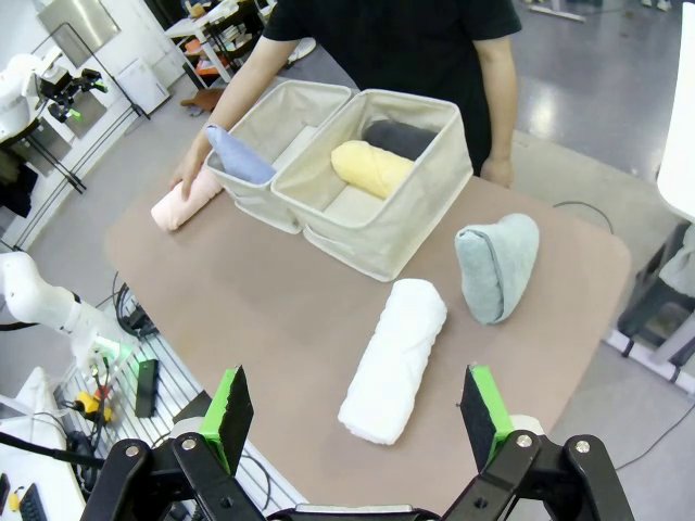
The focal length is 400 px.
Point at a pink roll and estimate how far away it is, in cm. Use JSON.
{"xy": [172, 211], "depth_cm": 85.9}
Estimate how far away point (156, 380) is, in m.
0.879
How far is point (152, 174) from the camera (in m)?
2.856
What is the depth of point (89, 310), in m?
0.897
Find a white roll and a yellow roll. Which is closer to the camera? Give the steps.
White roll: at (377, 406), depth ≈ 46.3 cm
Yellow roll: at (363, 165), depth ≈ 68.0 cm
Depths: 46.3 < 68.0
Answer: white roll
